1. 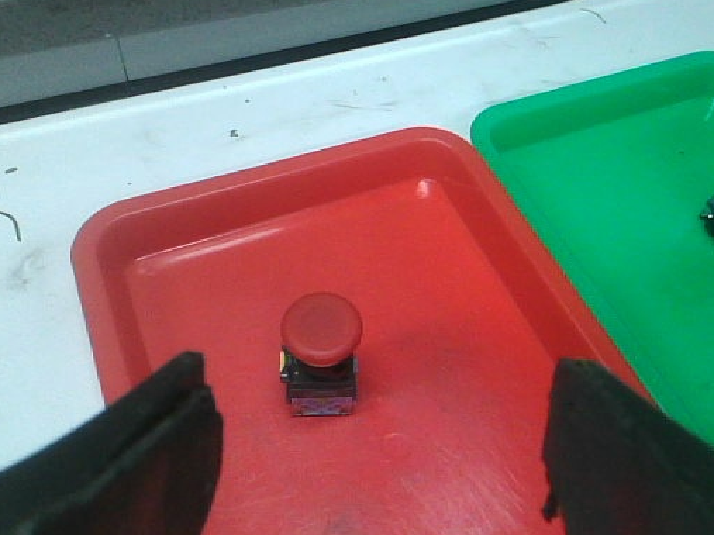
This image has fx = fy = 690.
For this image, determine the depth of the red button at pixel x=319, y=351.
319 mm
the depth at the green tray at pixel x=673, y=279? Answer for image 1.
447 mm
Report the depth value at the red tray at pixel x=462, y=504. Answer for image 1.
356 mm
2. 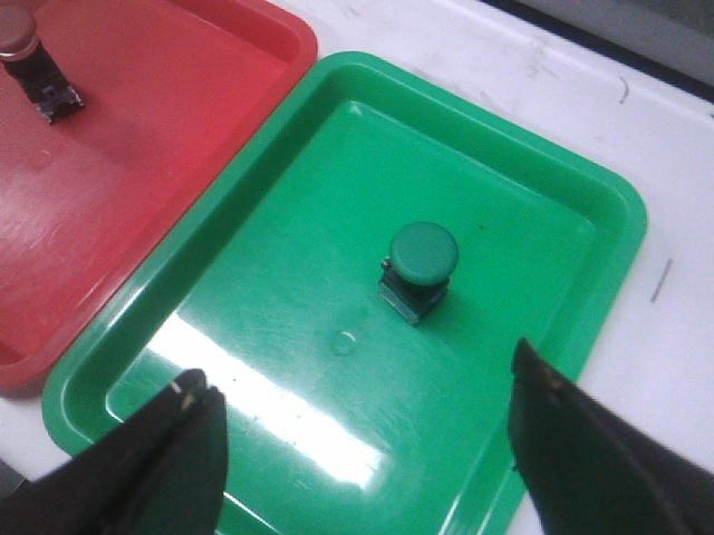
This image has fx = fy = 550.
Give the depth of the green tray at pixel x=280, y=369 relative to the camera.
343 mm
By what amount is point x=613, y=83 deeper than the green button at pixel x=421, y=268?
154 mm
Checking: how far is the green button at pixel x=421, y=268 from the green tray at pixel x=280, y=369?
115 mm
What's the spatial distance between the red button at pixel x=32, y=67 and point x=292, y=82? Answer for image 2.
173 mm
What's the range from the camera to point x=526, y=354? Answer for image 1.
407 mm
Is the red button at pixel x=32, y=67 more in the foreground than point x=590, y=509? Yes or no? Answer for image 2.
no
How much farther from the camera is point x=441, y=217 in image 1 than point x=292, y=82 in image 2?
64 mm
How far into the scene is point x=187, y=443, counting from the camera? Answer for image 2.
94 mm
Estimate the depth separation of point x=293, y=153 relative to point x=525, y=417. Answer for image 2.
300 mm
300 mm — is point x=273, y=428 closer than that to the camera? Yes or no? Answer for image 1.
no
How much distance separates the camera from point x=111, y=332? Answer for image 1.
371 mm
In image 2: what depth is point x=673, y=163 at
416 mm
